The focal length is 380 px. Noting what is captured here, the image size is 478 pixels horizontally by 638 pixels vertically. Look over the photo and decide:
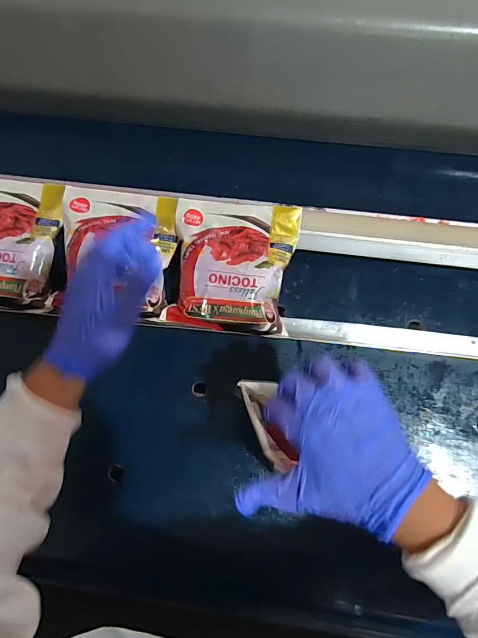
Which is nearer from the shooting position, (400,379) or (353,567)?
(353,567)

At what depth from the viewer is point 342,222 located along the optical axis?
0.46 meters

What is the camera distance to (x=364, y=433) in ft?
0.91

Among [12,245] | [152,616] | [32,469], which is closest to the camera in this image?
[32,469]

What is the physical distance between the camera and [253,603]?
1.303 feet

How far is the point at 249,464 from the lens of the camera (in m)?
0.44

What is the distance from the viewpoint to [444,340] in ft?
1.51

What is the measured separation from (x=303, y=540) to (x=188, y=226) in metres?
0.38

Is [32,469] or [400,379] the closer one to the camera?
[32,469]

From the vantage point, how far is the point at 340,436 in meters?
0.28

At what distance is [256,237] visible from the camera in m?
0.45

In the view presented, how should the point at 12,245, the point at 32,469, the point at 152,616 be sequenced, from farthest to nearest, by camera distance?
the point at 12,245
the point at 152,616
the point at 32,469

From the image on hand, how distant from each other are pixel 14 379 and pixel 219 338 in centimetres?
23.2

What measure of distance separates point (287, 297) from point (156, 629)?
387 mm

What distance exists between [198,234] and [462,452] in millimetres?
393

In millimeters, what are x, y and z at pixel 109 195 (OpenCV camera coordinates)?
(-161, -153, 466)

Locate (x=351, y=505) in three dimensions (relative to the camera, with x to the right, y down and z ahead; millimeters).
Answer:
(79, 132, 266)

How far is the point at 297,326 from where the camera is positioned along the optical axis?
1.502 ft

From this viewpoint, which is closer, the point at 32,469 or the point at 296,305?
the point at 32,469

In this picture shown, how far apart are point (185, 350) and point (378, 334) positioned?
0.24 meters

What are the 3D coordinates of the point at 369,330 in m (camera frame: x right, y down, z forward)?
(0.158, 0.014, 0.462)

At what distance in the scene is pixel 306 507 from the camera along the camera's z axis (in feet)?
0.93

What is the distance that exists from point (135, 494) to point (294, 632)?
0.713 feet
